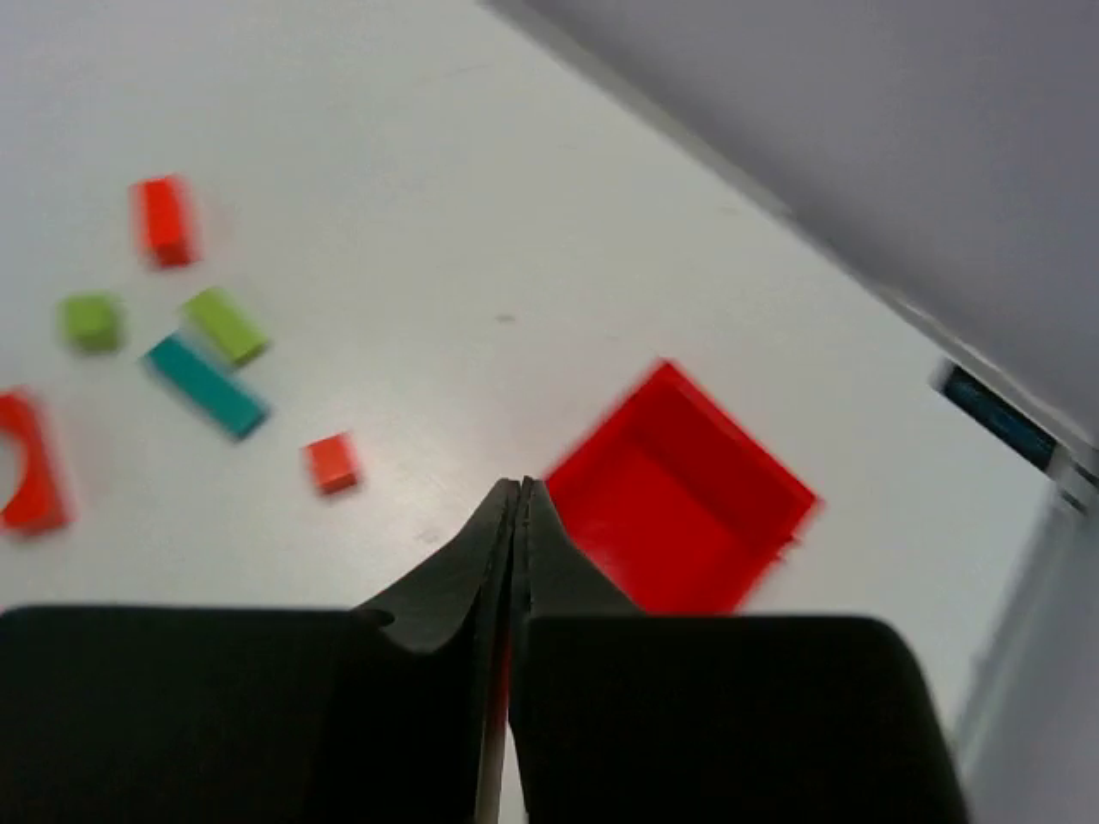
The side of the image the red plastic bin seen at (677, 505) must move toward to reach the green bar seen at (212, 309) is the left.
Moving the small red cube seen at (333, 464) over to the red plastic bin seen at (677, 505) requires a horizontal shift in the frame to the right.
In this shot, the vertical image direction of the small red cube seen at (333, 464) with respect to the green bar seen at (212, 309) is down.
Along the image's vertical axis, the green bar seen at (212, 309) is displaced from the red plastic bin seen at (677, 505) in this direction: up.
